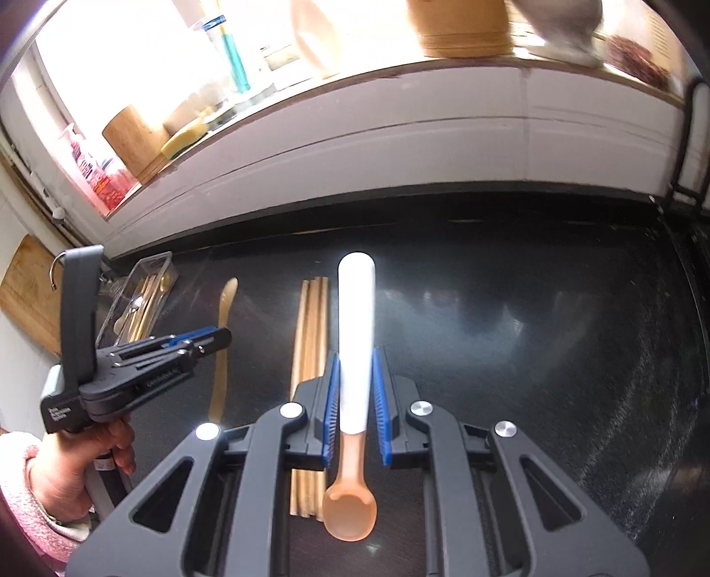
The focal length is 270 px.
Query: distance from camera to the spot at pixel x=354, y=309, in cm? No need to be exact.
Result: 13 cm.
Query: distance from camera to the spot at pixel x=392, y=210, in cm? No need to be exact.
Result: 29 cm.
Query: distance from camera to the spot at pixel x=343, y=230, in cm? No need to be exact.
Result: 33 cm.
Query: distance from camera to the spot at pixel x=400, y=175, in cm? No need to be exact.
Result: 27 cm.
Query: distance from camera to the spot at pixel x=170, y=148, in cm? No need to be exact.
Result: 30 cm.
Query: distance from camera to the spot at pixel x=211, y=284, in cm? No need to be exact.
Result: 38 cm.
